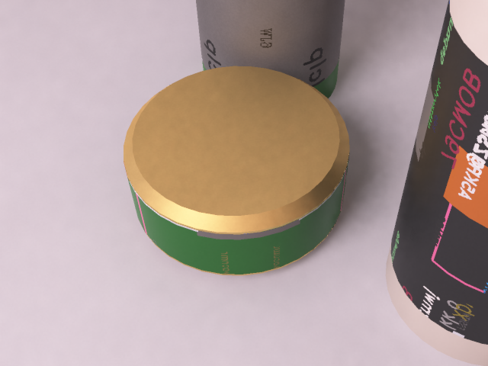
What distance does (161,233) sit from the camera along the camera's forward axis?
0.240m

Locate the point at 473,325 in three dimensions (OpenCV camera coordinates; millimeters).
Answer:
(71, 44, 205)

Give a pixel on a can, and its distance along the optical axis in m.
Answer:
(237, 169), 0.235 m

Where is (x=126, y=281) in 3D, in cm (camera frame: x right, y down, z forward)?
(-4.4, 3.7, 24.8)

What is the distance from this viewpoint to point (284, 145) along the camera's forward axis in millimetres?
242

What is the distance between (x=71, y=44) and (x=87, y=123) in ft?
0.198

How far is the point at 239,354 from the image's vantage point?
8.97 inches

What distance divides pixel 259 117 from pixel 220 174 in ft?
0.103

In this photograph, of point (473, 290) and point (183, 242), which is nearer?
point (473, 290)

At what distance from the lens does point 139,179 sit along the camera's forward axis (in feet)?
0.773

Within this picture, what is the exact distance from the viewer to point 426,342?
0.748 feet

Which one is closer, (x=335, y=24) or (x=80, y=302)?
(x=80, y=302)

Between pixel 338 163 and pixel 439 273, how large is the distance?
0.187ft

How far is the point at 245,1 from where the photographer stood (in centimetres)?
25.3

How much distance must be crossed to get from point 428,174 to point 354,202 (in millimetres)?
86

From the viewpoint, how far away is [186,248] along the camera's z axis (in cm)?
23.7

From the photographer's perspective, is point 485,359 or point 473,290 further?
point 485,359

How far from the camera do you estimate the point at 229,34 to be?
0.883 feet
